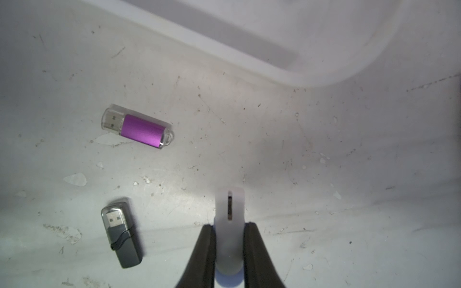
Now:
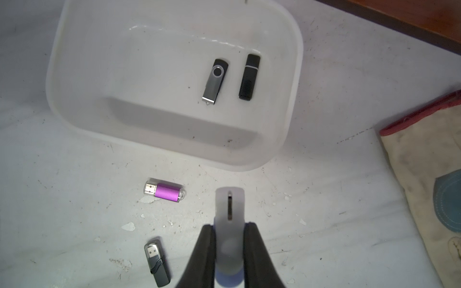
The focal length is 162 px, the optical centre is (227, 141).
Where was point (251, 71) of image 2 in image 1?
out of view
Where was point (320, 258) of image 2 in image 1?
[350, 242]
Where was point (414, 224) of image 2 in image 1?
out of view
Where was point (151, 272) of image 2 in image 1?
[112, 248]
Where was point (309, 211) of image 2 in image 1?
[349, 181]
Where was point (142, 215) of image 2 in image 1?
[100, 164]
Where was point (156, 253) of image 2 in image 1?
[121, 222]
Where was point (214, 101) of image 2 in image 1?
out of view
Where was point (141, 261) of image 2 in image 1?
[96, 232]
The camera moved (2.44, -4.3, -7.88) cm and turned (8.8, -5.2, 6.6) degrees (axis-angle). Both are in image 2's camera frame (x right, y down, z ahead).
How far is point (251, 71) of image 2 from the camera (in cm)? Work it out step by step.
Same point in image 1: out of view, so can't triangulate
Depth: about 21.2 cm
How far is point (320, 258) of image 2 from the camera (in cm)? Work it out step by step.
Same point in image 1: (350, 242)
Lens distortion: small, but non-square pixels can throw off triangulation
Depth: about 21.2 cm
